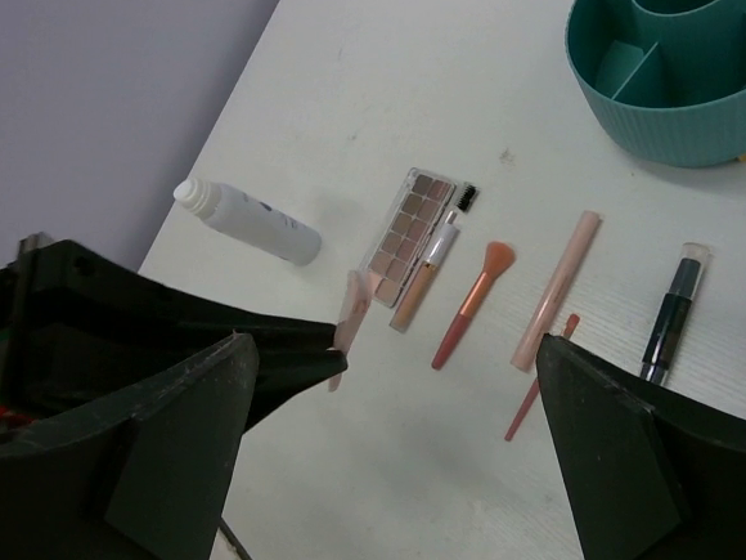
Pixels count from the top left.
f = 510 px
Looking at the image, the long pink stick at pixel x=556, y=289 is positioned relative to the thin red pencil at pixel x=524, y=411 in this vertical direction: up.
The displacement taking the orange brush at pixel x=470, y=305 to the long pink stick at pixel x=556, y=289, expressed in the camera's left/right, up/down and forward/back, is 5.9 cm right, 1.5 cm up and 3.7 cm back.
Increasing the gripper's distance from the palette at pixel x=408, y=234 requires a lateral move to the left.
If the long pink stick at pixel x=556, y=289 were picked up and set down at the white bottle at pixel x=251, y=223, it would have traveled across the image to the left.
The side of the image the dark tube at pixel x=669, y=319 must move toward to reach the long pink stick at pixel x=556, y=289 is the left.
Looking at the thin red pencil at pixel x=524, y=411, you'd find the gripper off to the left in this shot.
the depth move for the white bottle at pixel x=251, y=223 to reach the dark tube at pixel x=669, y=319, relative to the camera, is closer
